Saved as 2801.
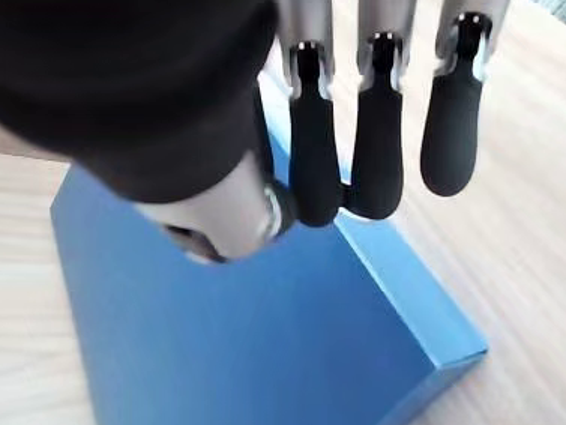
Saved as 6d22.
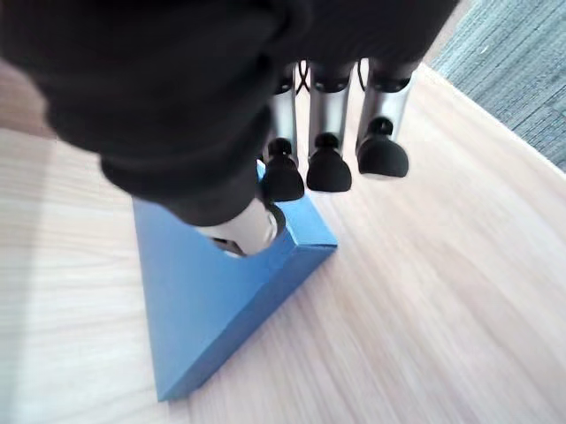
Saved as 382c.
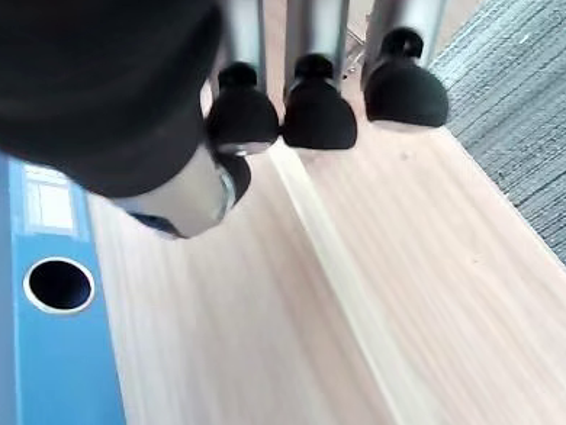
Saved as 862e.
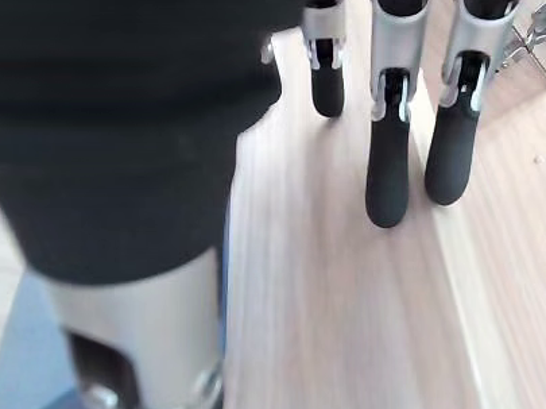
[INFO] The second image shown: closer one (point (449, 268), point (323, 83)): Point (323, 83)
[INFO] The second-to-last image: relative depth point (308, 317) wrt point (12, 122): 10 cm
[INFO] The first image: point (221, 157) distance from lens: 8 cm
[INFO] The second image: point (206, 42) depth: 5 cm
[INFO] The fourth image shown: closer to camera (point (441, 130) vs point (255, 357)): Point (441, 130)
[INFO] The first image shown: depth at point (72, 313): 37 cm
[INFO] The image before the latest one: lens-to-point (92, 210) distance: 19 cm
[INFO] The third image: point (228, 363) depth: 16 cm
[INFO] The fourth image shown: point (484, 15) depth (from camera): 12 cm
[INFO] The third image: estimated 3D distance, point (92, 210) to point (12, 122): 14 cm
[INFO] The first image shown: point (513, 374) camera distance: 20 cm
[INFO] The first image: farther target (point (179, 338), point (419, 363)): Point (179, 338)
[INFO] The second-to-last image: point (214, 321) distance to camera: 17 cm
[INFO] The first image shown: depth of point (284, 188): 13 cm
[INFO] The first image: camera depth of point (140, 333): 29 cm
